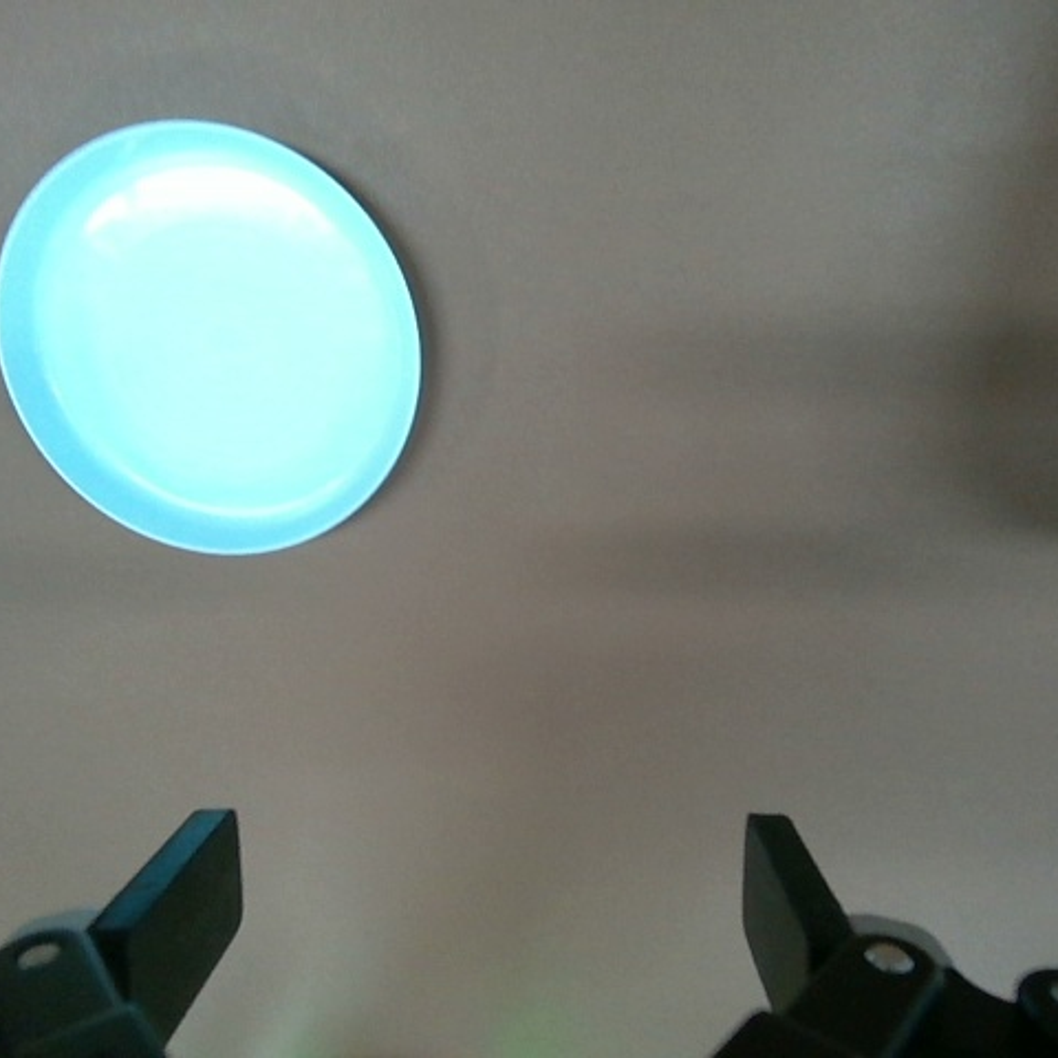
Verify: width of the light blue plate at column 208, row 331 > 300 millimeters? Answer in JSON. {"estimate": false}
